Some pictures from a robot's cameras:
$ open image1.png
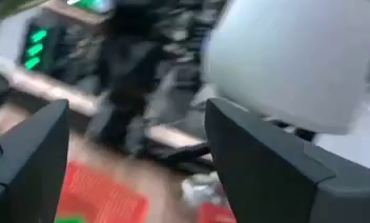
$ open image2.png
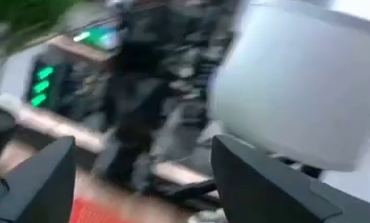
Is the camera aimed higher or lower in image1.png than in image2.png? lower
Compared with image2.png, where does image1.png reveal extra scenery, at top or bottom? bottom
